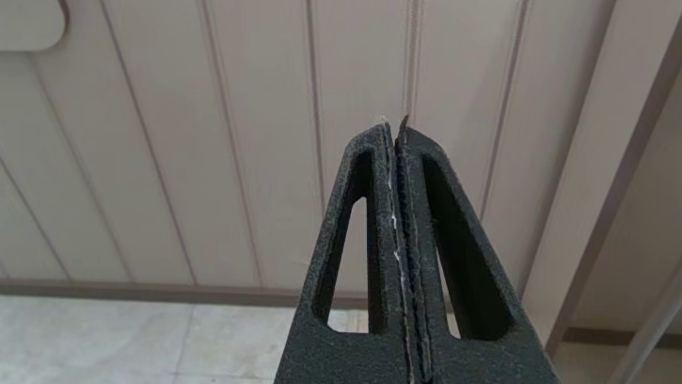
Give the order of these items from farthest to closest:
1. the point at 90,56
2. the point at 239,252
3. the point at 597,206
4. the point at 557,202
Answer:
the point at 239,252, the point at 557,202, the point at 90,56, the point at 597,206

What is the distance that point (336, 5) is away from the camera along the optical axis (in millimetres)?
672

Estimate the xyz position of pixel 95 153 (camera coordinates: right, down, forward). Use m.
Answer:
(-0.346, -0.054, 0.864)

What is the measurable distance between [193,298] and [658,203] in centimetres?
76.7

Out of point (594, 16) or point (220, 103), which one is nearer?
point (594, 16)

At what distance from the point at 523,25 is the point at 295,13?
255 mm

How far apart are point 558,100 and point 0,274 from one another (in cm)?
98.2

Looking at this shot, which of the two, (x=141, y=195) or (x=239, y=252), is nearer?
(x=141, y=195)

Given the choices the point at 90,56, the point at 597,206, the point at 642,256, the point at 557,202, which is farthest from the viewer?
the point at 642,256

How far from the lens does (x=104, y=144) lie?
84.8 centimetres

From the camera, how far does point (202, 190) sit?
90.8cm

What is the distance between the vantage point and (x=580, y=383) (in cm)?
101.0

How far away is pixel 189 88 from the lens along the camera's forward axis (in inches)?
30.24

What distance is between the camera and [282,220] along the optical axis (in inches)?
37.44

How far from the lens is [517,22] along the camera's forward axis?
0.674 m

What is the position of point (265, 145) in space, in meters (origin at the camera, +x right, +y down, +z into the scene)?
(-0.101, -0.064, 0.837)

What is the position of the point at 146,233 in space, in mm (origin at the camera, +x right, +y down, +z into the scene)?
(-312, 67, 992)

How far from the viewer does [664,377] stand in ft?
3.288

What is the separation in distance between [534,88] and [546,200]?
20.6 cm

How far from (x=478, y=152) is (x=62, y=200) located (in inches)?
24.68

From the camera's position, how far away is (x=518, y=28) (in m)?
0.680

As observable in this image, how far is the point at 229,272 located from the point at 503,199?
1.572 ft

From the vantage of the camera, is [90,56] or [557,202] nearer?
[90,56]
